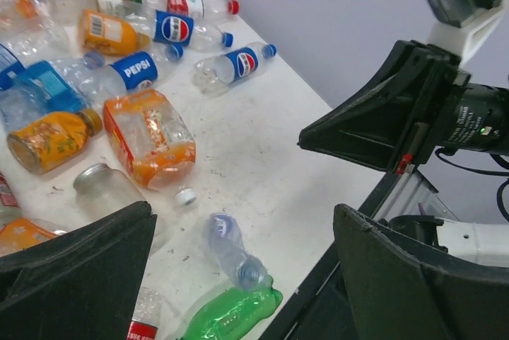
On which side of the gripper does the green bottle at (230, 315) appear in the picture, right or left?
=> left
Would the orange bottle at (153, 143) be too far away for the gripper fingertips to reach if they can move at most 50cm in a straight line?
=> no
For the crushed orange-labelled bottle at (47, 143) to end up at the orange bottle at (153, 143), does it shift right or left?
=> right
Toward the green bottle at (230, 315) in the image: is the orange bottle at (153, 143) moved up or down?
=> down
